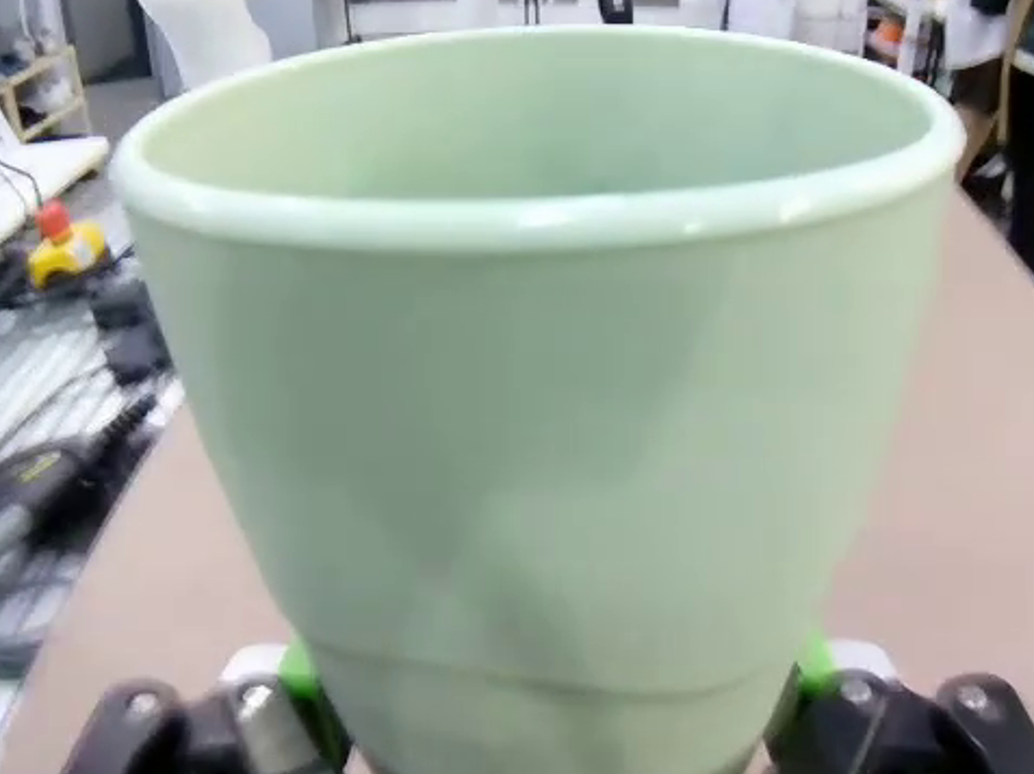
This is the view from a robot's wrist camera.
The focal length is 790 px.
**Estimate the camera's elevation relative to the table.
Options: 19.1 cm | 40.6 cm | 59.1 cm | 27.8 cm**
27.8 cm

